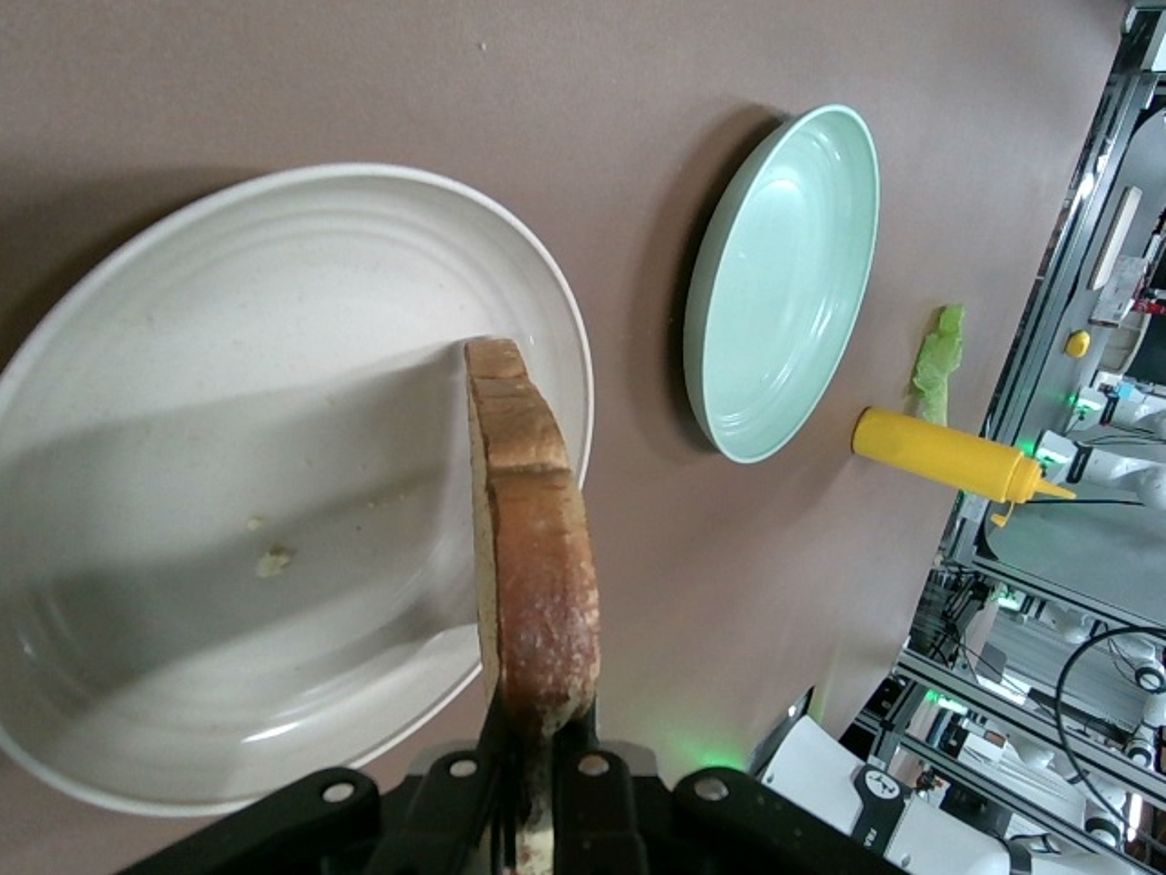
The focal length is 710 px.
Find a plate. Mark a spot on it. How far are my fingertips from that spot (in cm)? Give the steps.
Where the fingertips would meet: pixel (544, 712), depth ≈ 16.4 cm
Plate: pixel (787, 247), depth ≈ 42.2 cm
Forward = object depth − fingertip depth = 42.2 − 16.4 = 25.8 cm
Right of the fingertips ≈ 13.0 cm
Down from the fingertips ≈ -18.1 cm
Straight-line distance = √(forward² + right² + down²) = √(25.8² + 13.0² + (-18.1)²) = 34.1 cm
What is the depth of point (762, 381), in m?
0.456
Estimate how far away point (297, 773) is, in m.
0.240
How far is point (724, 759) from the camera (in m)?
0.711
